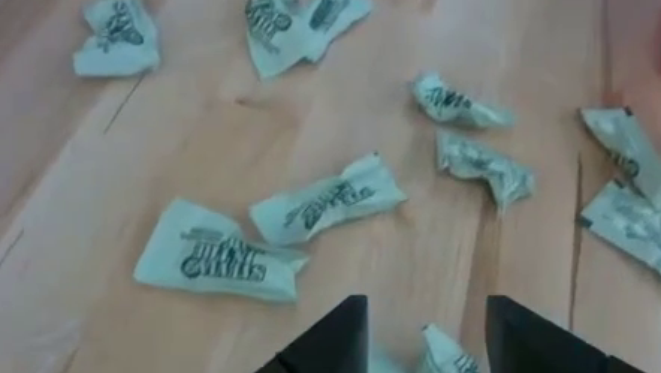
Which way, right or left, should a helper shove the pale green-and-white packet at (645,231), as seen by the camera, so the gap between it and the gripper grows?
Answer:
right
Which half of a mirrored copy of this photo contains the pale green-and-white packet at (645,231), right or left?
Answer:
left
